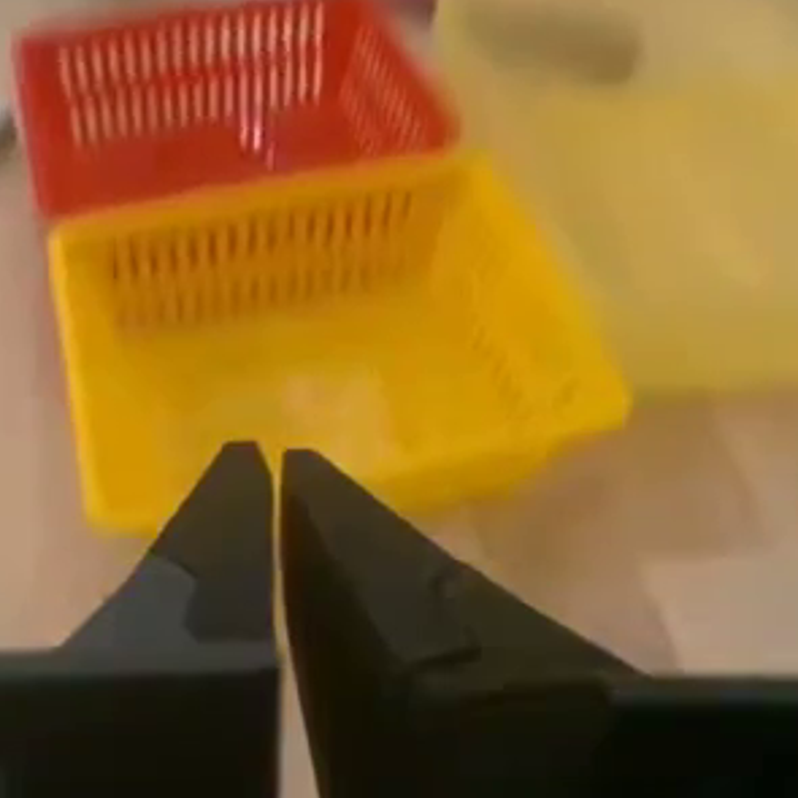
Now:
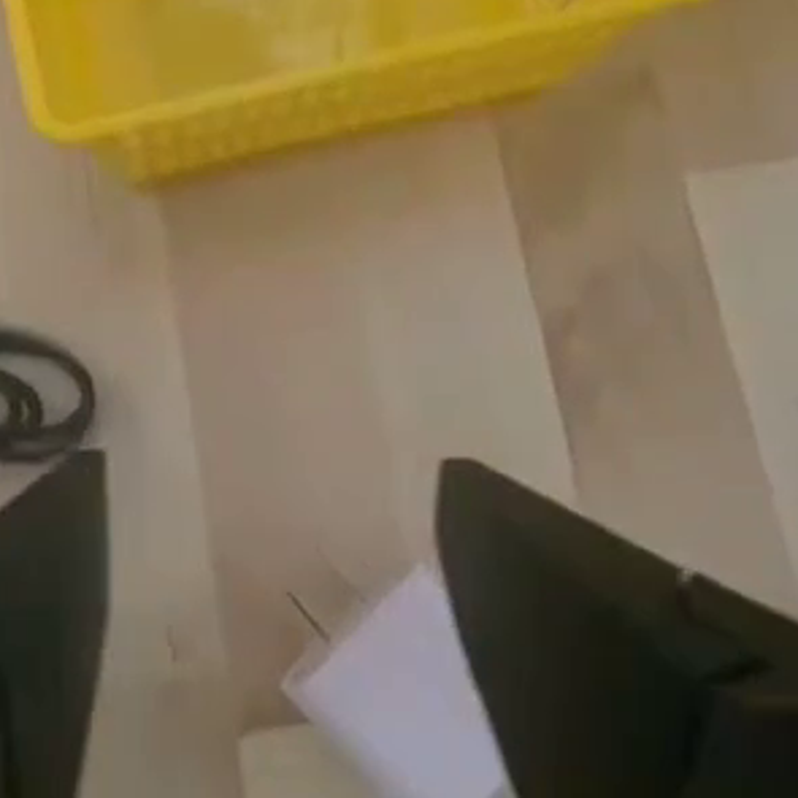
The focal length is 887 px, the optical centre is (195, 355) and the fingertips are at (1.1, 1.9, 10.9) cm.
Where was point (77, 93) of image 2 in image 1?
[126, 488]
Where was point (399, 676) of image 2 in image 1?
out of view
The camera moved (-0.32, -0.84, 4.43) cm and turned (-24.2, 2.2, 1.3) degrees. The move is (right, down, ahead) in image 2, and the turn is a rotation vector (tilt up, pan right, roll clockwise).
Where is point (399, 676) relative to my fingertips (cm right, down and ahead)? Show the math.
Match in image 1: out of view, so can't triangulate
Depth by eye ≈ 20.7 cm
Right of the camera = (x - centre x) × depth / focal length = (399 - 195) × 20.7 / 887 = 4.8 cm
Down from the camera = (y - centre y) × depth / focal length = (676 - 355) × 20.7 / 887 = 7.5 cm
From the fingertips = (right, down, depth) - fingertips = (4.8, 7.5, 20.7) - (1.1, 1.9, 10.9) = (3.7, 5.6, 9.8) cm
Would the fingertips close on that exact spot? no
